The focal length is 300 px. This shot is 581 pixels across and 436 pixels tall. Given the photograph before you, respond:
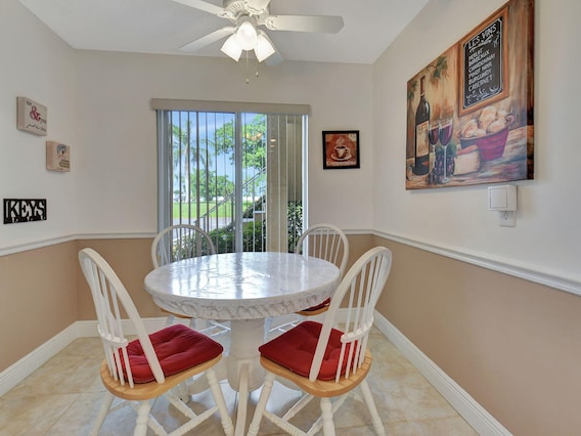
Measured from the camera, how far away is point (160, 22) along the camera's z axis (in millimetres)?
2149

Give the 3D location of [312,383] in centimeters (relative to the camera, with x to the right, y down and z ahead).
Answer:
(9, 64, 115)

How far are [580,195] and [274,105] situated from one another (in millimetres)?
2232

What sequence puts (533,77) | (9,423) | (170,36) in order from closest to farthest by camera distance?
(533,77)
(9,423)
(170,36)

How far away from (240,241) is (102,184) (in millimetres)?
1249

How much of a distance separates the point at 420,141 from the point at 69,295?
2.94 metres

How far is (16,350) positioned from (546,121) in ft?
10.1

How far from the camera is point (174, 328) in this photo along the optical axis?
154cm

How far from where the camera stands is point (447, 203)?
5.69ft

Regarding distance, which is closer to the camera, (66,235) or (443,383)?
(443,383)

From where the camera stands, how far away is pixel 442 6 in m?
1.77

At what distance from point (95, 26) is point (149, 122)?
723 millimetres

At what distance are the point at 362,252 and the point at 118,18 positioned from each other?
2.65m

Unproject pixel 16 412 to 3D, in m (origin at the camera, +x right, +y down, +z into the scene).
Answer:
(-1.47, 1.05, 1.65)

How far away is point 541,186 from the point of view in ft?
3.78

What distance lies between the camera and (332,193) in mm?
2805

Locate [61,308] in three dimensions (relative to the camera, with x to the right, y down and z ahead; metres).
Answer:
(-1.79, 0.71, 2.40)

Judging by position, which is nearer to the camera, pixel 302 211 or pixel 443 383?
pixel 443 383

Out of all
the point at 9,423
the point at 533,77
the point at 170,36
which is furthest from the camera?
the point at 170,36

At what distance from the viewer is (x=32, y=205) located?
208 centimetres

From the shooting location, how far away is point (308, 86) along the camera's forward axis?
274 cm

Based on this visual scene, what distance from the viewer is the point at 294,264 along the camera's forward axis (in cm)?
178

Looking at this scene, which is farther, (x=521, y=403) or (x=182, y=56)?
(x=182, y=56)
